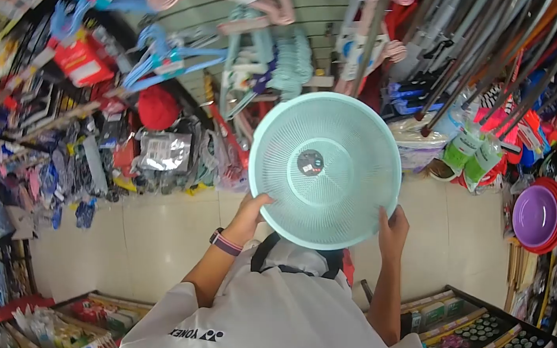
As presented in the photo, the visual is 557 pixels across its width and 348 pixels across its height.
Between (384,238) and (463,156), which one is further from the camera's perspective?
(463,156)

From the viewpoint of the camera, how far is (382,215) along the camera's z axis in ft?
1.485

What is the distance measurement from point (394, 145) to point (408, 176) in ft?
3.905

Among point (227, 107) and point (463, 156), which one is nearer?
point (227, 107)

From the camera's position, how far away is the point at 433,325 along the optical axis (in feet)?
3.511

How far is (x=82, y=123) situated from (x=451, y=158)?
206.5 cm

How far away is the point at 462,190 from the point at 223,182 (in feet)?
5.506

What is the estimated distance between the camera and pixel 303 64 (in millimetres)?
590

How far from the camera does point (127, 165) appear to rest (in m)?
1.039

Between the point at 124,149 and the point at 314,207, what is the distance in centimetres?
96.9

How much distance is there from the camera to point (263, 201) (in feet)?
1.472

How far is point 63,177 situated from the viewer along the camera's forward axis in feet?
3.871

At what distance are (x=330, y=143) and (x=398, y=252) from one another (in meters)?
0.301

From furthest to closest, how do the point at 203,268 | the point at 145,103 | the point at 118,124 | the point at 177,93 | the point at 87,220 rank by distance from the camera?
the point at 87,220 > the point at 118,124 > the point at 177,93 > the point at 145,103 > the point at 203,268

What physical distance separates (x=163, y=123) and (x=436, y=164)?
1.339 metres

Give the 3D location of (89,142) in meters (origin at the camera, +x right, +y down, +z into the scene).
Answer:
(-1.122, -0.201, 1.111)

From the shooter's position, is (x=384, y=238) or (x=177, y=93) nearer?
(x=384, y=238)

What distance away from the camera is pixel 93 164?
1.128 meters

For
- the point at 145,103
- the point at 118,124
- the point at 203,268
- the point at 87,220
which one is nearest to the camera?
the point at 203,268

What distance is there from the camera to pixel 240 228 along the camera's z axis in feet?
1.473

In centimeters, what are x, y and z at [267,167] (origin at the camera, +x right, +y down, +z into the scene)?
(-2.4, -1.5, 54.2)

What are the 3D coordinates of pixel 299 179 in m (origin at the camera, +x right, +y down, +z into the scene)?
(0.048, 0.013, 0.566)

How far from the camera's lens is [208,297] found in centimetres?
41.6
